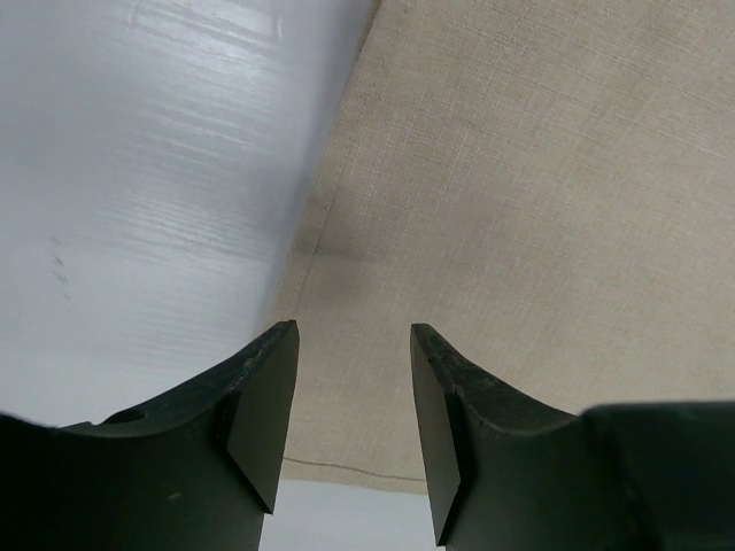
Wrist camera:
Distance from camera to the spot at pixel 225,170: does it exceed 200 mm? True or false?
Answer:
false
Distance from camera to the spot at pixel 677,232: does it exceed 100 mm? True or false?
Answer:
true
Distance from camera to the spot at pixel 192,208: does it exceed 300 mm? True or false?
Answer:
false
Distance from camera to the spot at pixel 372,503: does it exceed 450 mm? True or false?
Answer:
false
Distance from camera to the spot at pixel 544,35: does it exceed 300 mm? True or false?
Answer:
false
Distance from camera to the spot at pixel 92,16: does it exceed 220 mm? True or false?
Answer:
false
